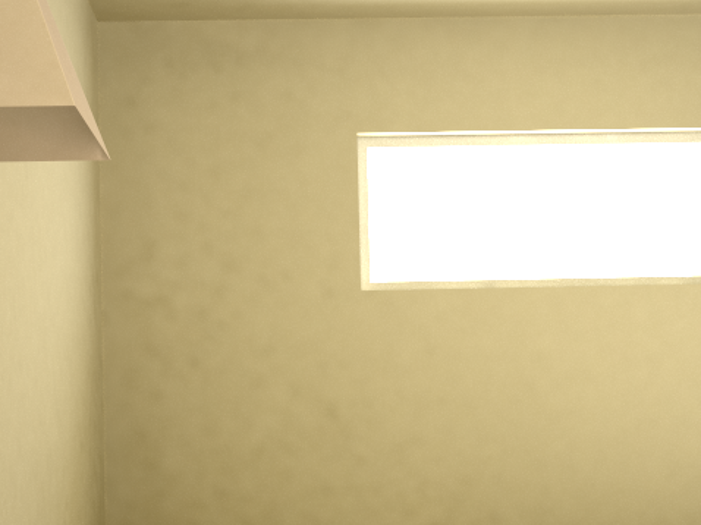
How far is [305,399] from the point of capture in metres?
6.82

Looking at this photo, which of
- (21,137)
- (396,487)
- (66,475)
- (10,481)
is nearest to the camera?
(21,137)

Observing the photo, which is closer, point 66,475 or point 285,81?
point 66,475

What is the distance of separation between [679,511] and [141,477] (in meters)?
2.85

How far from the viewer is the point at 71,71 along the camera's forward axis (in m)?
2.69

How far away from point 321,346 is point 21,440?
251 cm

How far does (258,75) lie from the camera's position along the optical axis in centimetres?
702

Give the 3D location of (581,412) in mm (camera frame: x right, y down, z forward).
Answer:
(1226, 799, 6889)

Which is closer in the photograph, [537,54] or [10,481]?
[10,481]

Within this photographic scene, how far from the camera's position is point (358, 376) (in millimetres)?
6848

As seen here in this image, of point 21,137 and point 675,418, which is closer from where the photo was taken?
point 21,137

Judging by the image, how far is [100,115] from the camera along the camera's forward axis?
694cm

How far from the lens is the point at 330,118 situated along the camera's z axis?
23.0 feet

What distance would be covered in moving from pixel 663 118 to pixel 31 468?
4.01 meters

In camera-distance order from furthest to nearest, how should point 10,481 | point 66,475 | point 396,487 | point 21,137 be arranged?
point 396,487 > point 66,475 > point 10,481 > point 21,137

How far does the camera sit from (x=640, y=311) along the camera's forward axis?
697 centimetres

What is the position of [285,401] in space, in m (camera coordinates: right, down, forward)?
(-0.34, 0.73, 6.81)

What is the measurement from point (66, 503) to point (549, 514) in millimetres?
2639

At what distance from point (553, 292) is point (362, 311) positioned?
1.02m

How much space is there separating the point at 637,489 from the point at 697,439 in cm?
42

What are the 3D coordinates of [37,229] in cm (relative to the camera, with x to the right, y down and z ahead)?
(-121, -13, 504)

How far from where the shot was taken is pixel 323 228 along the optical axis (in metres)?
6.93

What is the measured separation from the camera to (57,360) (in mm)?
5407
